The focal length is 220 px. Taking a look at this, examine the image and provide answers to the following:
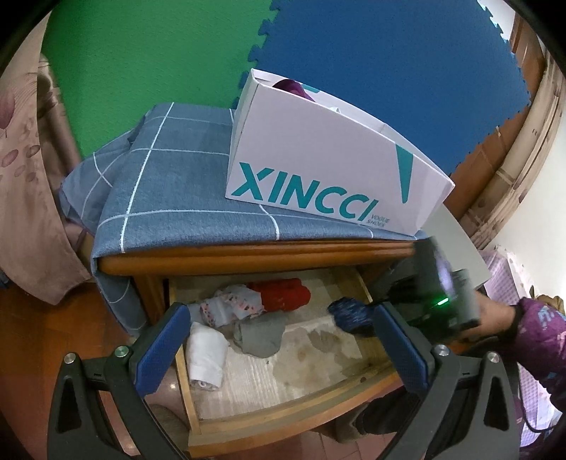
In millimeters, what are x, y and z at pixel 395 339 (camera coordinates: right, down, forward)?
(52, 45, 83)

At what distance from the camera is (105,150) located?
35.4cm

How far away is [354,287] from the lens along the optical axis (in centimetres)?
45.3

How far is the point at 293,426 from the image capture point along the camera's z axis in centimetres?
17.6

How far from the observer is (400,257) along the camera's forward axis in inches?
11.99

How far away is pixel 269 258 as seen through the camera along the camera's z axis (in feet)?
0.65

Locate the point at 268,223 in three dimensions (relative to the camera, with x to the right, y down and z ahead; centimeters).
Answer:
(-1.2, -1.5, 19.2)

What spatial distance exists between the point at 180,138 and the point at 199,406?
39.8cm

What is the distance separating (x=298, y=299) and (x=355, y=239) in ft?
0.64

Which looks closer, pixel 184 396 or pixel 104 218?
pixel 104 218

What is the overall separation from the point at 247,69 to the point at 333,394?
0.69 meters

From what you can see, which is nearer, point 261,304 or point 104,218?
point 104,218

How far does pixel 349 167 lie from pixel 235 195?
0.383ft

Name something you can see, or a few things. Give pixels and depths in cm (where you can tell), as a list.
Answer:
- purple sleeve [540, 336]
- open drawer [283, 421]: 19.3 cm
- white XINCCI shoe box [329, 167]: 20.0 cm
- red folded garment [283, 294]: 38.2 cm
- gray garment [259, 334]: 32.4 cm
- blue checked cloth [184, 198]: 18.7 cm

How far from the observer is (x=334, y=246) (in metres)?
0.23

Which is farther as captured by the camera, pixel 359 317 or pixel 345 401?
pixel 359 317

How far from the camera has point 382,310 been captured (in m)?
0.10

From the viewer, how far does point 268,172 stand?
0.649 ft
